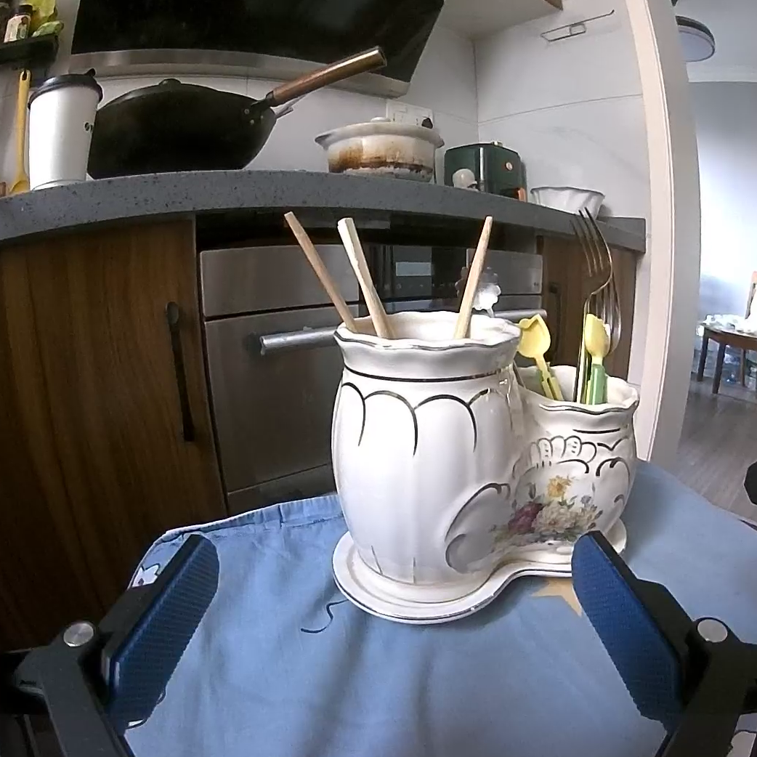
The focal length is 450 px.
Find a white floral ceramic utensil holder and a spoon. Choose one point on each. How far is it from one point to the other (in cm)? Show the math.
White floral ceramic utensil holder: at (463, 474), depth: about 18.0 cm
Spoon: at (535, 336), depth: about 26.5 cm
Offset in the image plane: about 9.6 cm
Depth offset = 26.5 - 18.0 = 8.5 cm
Total distance = sqrt(offset in the image plane^2 + depth offset^2) = sqrt(9.6^2 + 8.5^2) = 12.8 cm
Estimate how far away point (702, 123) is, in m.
2.276
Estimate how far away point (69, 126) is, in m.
0.287
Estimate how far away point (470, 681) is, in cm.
18.3
